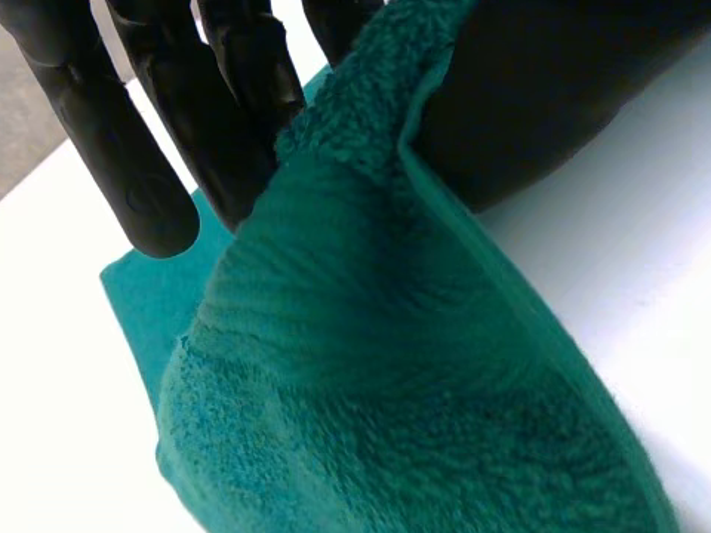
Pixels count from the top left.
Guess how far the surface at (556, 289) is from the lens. 21.5 centimetres
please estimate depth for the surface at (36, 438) 31.8 centimetres
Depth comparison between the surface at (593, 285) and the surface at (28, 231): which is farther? the surface at (28, 231)
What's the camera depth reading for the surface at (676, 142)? 22.5 centimetres
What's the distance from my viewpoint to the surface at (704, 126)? 22.4 centimetres
